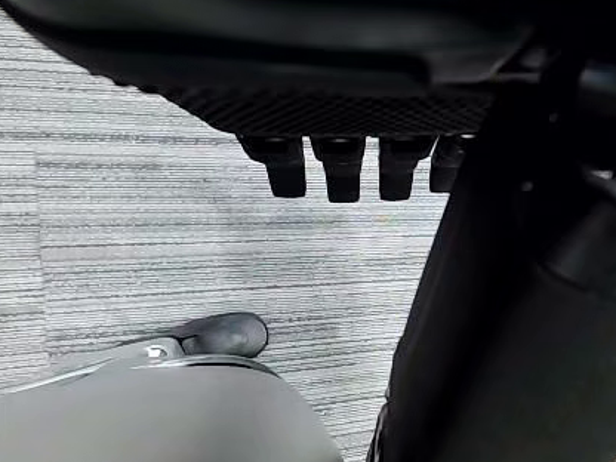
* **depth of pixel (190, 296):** 0.594m
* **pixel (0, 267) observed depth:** 0.580m
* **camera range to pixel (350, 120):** 0.086m
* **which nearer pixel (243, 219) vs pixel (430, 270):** pixel (430, 270)
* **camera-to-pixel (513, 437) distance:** 0.056m
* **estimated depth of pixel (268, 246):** 0.611m
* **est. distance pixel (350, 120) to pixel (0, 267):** 0.617m
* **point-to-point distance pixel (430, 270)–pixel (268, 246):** 0.550m
